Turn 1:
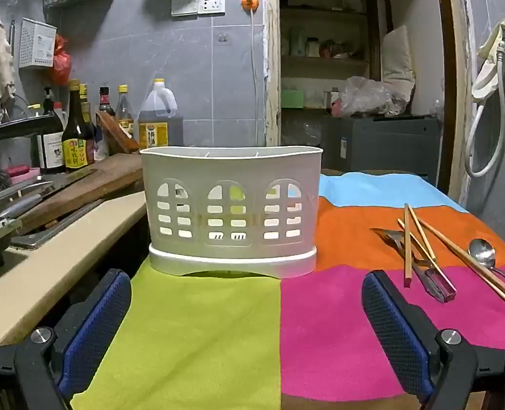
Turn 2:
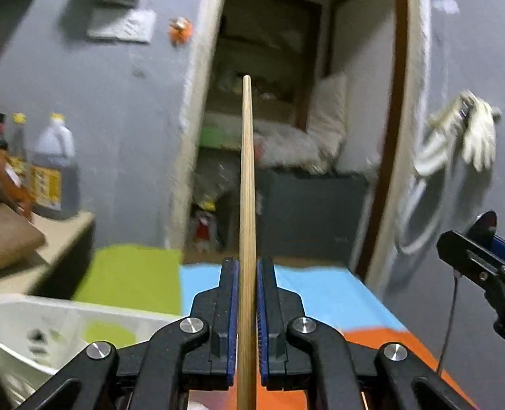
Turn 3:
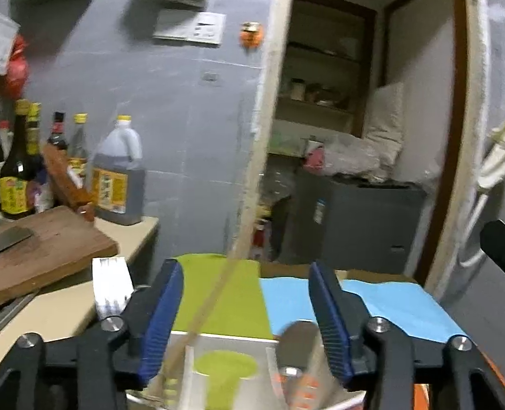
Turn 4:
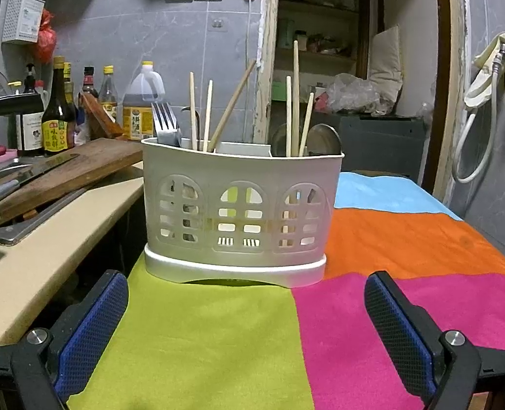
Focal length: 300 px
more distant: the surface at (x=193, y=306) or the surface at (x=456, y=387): the surface at (x=193, y=306)
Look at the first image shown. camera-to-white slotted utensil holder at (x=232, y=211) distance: 282 mm
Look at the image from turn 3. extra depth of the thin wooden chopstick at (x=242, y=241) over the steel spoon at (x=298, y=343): 617 mm
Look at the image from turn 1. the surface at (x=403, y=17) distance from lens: 1438 mm
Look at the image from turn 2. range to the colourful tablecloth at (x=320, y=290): 504 mm
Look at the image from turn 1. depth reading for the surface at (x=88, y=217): 436 mm
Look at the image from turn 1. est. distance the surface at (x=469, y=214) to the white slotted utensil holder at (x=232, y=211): 433 mm
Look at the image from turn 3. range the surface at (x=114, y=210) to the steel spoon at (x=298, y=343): 585 mm
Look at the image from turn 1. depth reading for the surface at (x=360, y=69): 1985 mm
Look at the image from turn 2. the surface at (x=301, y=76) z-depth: 1994 mm
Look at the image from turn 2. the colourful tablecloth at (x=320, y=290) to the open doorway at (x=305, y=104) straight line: 1742 mm
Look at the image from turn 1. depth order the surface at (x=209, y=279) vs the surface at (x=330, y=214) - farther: the surface at (x=330, y=214)
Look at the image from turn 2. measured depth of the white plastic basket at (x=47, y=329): 171 mm
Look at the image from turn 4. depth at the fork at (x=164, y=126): 285 mm
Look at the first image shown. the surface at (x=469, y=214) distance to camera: 432 mm
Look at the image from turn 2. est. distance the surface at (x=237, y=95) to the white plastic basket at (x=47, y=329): 1999 mm
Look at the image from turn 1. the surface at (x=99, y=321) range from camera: 81 mm
